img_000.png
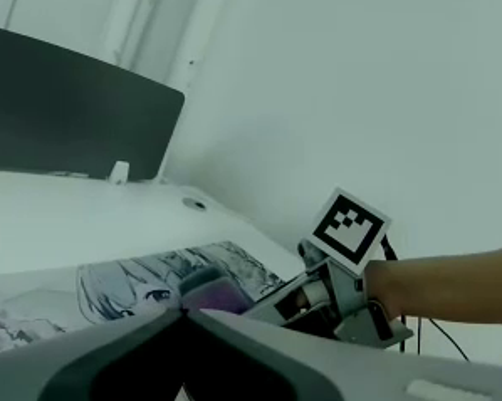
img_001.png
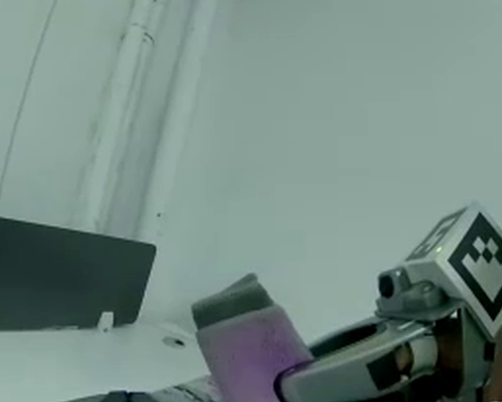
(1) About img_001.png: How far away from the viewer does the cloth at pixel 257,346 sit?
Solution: Approximately 7.4 inches.
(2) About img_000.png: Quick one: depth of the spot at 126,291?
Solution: Approximately 10.5 inches.
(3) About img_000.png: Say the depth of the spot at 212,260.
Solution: Approximately 17.0 inches.
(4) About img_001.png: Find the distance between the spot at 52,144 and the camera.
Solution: Approximately 23.4 inches.
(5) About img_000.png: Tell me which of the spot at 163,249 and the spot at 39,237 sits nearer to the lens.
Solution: The spot at 39,237.
